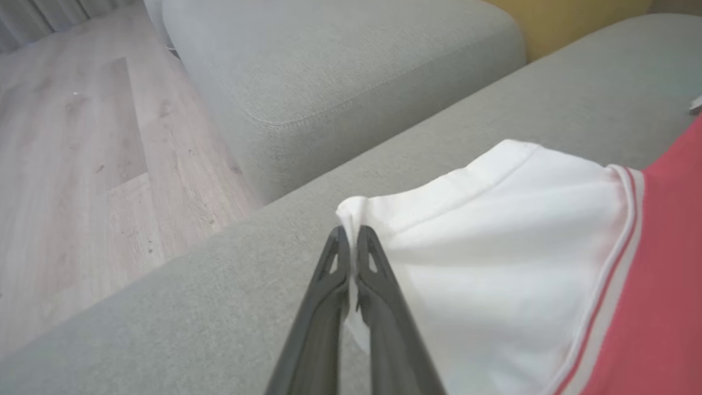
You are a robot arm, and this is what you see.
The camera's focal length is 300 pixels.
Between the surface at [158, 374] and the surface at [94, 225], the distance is 872 mm.
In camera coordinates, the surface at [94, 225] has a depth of 807 mm.
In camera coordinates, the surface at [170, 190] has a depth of 857 mm.
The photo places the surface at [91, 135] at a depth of 1139 mm.
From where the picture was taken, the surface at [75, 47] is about 1970 mm away.
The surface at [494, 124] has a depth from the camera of 290 mm.
